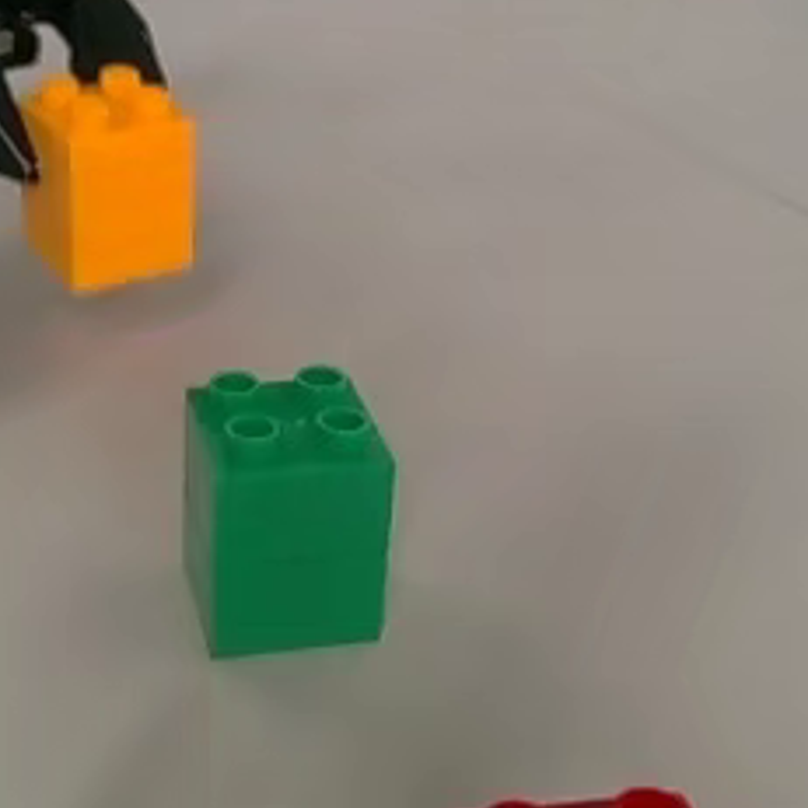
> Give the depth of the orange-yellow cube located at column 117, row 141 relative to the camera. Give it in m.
0.324 m.
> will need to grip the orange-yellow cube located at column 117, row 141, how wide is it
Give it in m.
0.037 m.
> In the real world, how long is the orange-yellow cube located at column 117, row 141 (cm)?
5.3 cm.
